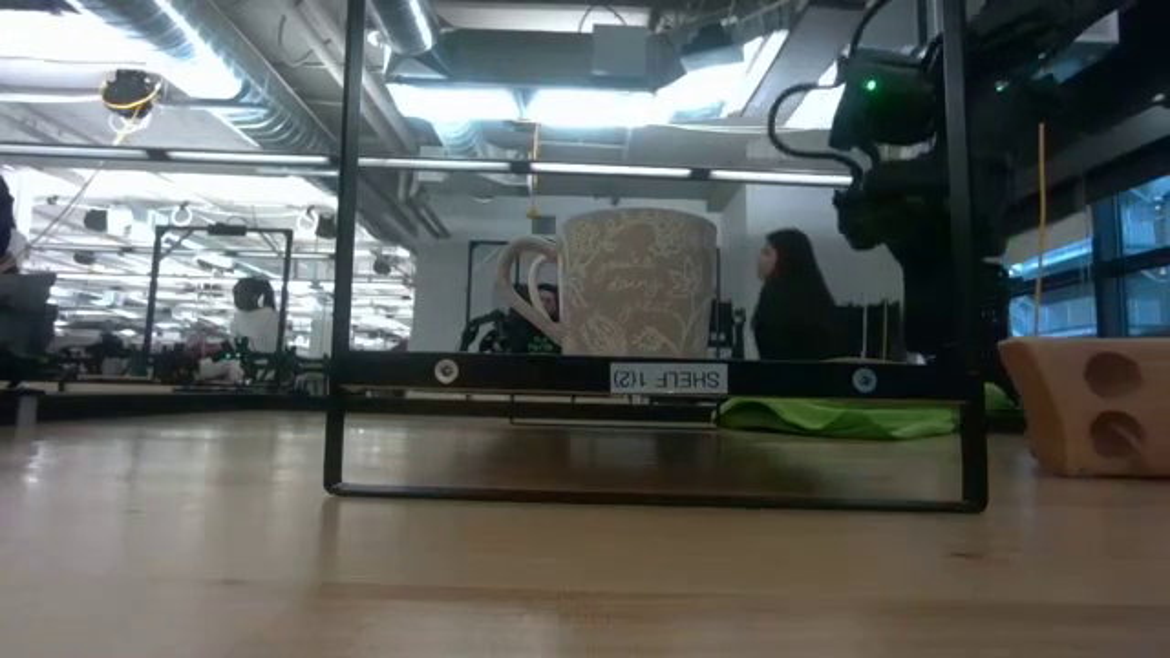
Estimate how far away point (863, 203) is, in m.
0.402
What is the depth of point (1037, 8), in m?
0.405
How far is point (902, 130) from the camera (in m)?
0.451
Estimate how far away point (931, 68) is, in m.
0.455
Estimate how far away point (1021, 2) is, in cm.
40.9
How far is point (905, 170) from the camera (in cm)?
37.5
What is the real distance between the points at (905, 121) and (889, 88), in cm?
2.7
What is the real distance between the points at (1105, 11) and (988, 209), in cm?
18.6
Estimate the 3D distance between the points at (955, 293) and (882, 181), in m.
0.096
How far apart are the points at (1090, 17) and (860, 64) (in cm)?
14.7
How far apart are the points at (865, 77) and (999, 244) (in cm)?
15.6
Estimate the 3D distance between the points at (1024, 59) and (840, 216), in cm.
15.9
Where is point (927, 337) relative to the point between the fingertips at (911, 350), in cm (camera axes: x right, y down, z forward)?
0.8, -0.9, -0.7
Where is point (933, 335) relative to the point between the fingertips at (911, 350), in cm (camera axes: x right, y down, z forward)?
1.3, -1.0, -0.5
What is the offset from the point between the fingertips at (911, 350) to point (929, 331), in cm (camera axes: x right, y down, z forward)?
0.6, -1.3, -1.1
